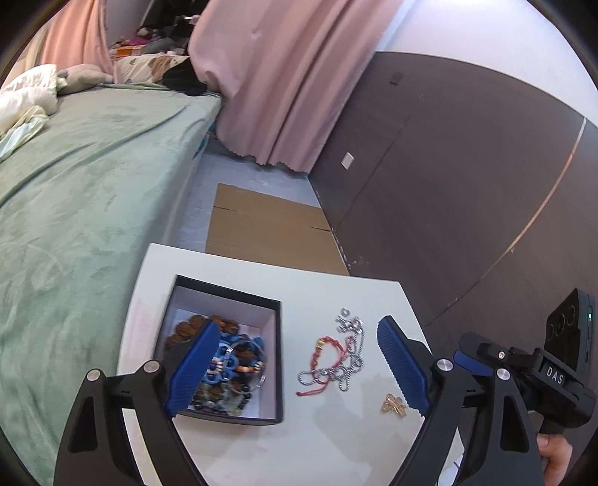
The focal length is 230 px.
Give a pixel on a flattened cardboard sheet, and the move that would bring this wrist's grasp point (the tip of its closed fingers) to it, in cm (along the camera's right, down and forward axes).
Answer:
(269, 228), offset (-14.6, -17.2, 100.2)

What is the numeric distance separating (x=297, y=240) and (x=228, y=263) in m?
0.865

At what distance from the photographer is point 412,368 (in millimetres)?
72

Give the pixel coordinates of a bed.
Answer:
(75, 194)

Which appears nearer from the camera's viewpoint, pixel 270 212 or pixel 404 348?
pixel 404 348

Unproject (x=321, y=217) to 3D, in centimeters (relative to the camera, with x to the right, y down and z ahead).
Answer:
(14.2, -23.7, 141.5)

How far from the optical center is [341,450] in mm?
175

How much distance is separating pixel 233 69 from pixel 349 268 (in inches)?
51.95

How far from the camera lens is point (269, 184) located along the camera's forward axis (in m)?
1.461

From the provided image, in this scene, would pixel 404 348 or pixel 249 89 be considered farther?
pixel 249 89

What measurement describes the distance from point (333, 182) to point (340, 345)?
126.7cm

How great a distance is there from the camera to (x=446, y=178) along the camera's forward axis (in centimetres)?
67.7

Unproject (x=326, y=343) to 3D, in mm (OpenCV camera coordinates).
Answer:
(35, 110, 274)

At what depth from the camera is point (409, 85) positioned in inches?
32.49

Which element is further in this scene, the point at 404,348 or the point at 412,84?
the point at 412,84

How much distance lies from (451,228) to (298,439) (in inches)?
29.58

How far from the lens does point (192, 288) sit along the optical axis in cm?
19.5

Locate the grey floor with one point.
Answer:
(209,168)

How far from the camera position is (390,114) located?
3.162 ft

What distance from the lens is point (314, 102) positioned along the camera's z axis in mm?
1262
